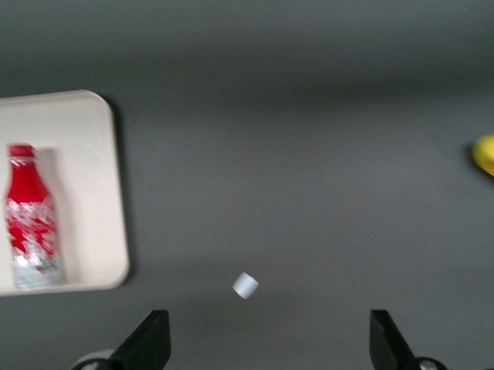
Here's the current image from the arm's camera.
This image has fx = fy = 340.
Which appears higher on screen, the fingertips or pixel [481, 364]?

The fingertips.

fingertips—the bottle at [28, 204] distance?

Around 444 millimeters.

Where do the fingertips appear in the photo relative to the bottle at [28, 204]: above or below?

Below.

